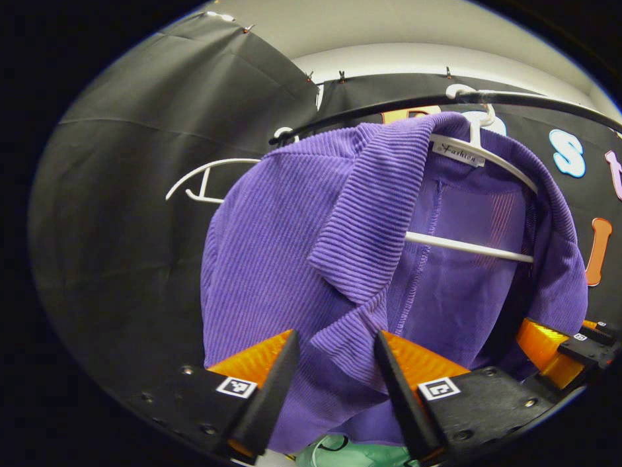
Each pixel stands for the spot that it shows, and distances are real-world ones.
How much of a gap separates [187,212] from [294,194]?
1.549 ft

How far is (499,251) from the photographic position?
0.444 ft

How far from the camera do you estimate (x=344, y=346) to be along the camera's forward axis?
0.113m

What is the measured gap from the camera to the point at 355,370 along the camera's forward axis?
4.28 inches

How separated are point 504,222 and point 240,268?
0.231 metres

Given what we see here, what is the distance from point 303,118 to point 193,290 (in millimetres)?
882

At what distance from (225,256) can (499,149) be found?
255 mm

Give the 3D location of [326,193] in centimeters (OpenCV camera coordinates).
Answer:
(0.9, -2.8, 12.8)

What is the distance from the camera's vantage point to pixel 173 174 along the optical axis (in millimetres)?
428

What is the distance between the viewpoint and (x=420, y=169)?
107mm

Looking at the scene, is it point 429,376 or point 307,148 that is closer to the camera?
point 429,376

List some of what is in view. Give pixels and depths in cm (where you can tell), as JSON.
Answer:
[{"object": "mint-green hamper", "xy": [349, 454]}, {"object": "purple ribbed jacket", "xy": [276, 245], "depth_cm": 13.9}, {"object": "empty white hanger", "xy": [202, 191]}, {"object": "black rail", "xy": [547, 103]}]

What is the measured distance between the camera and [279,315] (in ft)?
0.449

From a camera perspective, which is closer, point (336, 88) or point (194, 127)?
point (194, 127)

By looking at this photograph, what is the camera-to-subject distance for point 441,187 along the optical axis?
0.150 metres

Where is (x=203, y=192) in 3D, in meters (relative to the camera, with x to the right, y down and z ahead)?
(-0.177, -0.075, 0.309)

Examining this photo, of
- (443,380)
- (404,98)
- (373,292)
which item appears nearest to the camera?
(443,380)

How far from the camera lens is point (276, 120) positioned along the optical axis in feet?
2.301
